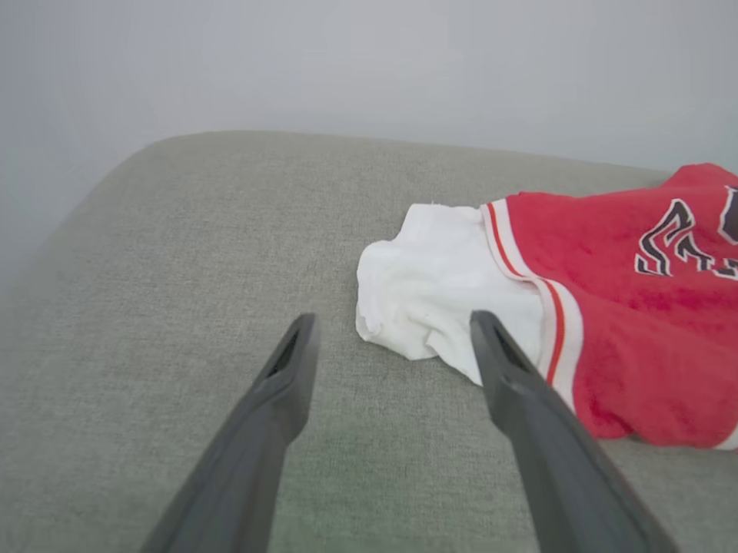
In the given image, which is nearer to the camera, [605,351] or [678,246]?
[605,351]

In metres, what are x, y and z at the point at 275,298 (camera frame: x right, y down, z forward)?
(-0.055, 0.013, 0.229)

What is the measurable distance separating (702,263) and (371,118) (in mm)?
396

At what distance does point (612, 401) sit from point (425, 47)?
0.410 m

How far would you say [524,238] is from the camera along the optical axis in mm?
232

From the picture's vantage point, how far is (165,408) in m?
0.187

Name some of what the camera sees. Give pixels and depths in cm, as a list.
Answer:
- big soft cushion (137, 322): 22.3 cm
- plain pale wall (369, 61): 43.8 cm

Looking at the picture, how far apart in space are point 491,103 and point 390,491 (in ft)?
1.475

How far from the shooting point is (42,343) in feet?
0.721

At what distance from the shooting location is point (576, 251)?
0.767 ft

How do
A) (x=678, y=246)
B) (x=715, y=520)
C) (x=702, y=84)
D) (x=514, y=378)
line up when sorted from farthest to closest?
(x=702, y=84) > (x=678, y=246) > (x=715, y=520) > (x=514, y=378)

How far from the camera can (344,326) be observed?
213 millimetres

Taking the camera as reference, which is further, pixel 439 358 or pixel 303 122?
pixel 303 122

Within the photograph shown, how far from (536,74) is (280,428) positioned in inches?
19.14

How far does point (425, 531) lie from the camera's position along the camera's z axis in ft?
0.493

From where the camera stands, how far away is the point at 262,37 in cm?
43.3

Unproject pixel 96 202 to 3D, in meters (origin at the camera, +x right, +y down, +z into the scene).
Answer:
(-0.220, -0.060, 0.314)

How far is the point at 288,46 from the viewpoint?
0.437 meters
